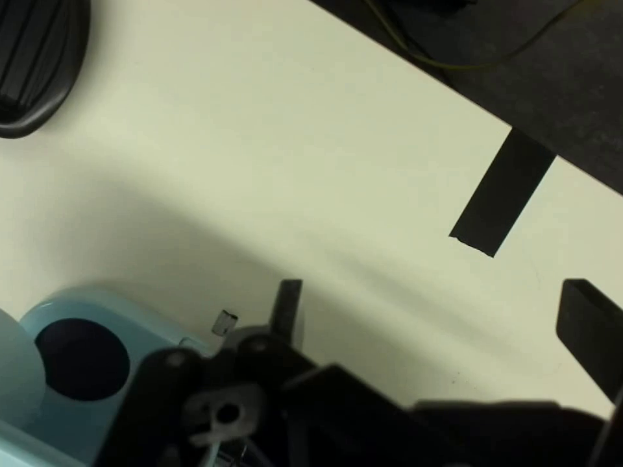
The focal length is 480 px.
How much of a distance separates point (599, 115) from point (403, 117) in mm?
1033

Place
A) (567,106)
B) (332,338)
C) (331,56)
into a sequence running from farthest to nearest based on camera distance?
(567,106) > (332,338) > (331,56)

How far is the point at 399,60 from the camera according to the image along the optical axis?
409 mm

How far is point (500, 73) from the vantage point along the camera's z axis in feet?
3.851

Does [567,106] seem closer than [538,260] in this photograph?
No

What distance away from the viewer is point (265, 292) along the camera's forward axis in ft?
1.547

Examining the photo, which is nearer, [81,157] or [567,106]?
[81,157]

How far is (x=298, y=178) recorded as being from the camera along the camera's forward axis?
1.442 ft

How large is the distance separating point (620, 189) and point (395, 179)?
3.619 feet

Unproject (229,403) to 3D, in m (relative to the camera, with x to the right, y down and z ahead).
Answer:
(-0.019, 0.040, 0.114)

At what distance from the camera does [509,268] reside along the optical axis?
457 millimetres

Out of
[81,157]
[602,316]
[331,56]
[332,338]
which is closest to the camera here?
[602,316]

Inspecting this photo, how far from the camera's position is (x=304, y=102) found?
16.64 inches

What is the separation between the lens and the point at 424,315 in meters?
0.474

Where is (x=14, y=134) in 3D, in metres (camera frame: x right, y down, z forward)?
(-0.246, -0.082, 0.410)

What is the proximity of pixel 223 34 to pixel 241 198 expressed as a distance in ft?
0.469

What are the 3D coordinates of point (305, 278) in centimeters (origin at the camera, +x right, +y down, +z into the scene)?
(-0.5, 4.4, 46.6)

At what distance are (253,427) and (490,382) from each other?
442 millimetres

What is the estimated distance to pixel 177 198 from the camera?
1.472 ft

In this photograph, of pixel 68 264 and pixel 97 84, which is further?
pixel 68 264

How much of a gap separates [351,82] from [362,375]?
29.3 centimetres

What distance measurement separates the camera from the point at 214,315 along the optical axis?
0.479 meters

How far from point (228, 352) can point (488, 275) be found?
1.289 ft
